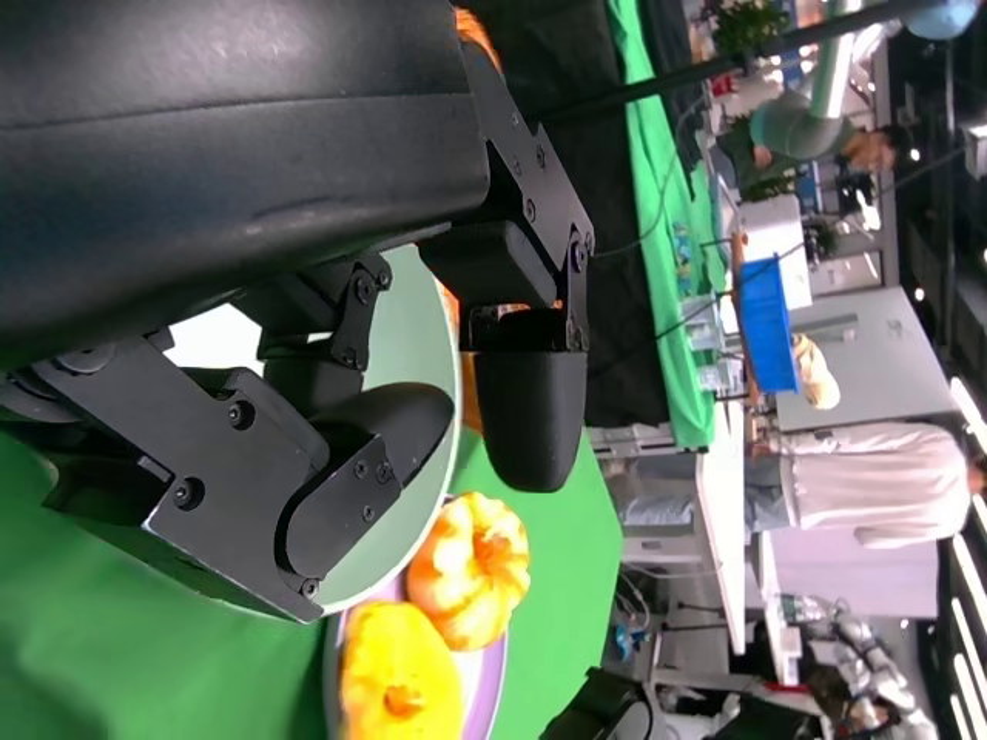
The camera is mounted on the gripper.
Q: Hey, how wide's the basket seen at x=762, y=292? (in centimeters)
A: 8.6 centimeters.
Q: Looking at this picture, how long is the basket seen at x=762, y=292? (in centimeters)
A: 27.2 centimeters.
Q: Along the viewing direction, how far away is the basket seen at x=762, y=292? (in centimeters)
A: 116.9 centimeters.
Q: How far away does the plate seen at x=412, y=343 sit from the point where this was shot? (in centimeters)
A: 37.5 centimeters.
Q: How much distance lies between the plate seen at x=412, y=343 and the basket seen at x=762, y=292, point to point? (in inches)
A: 38.5 inches.
